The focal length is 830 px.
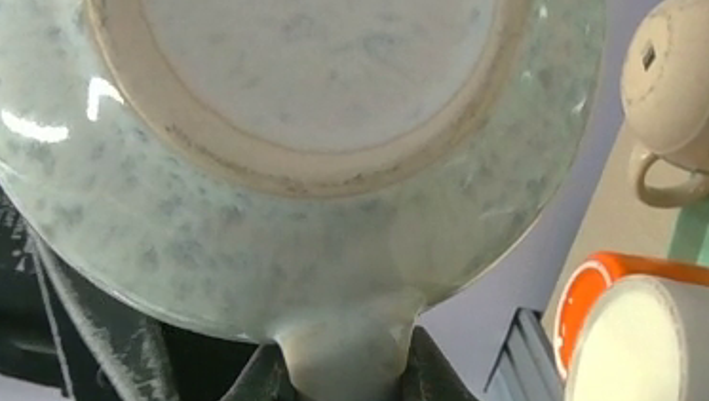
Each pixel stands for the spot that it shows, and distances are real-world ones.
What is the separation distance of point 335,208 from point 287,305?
0.053 ft

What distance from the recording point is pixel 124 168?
100mm

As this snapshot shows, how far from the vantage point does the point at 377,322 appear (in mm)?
113

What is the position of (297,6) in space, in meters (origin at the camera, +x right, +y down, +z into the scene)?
(-0.007, -0.022, 0.097)

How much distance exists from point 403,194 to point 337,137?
0.039 ft

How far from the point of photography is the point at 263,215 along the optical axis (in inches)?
4.01

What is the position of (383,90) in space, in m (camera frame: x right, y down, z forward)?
(0.003, -0.013, 0.098)

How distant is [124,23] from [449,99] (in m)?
0.04

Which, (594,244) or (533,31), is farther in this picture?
(594,244)

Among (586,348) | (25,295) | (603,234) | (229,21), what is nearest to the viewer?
(229,21)

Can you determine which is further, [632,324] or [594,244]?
[594,244]

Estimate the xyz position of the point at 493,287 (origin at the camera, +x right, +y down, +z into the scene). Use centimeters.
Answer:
(12.7, 8.1, 75.6)

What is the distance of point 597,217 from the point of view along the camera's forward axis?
0.66m

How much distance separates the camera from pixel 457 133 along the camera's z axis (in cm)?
10.1

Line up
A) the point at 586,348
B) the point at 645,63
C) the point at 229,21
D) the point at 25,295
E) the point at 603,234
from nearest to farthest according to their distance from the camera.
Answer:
the point at 229,21 < the point at 25,295 < the point at 586,348 < the point at 645,63 < the point at 603,234

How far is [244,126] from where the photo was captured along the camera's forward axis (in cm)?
9.7

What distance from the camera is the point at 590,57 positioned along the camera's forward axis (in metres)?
0.11

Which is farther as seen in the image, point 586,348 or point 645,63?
point 645,63

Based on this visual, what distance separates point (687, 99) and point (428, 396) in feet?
1.15

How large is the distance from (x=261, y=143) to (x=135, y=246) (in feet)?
0.07

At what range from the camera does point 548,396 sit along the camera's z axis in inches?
26.23

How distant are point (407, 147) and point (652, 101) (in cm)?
36.4

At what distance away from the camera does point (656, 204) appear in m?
0.49
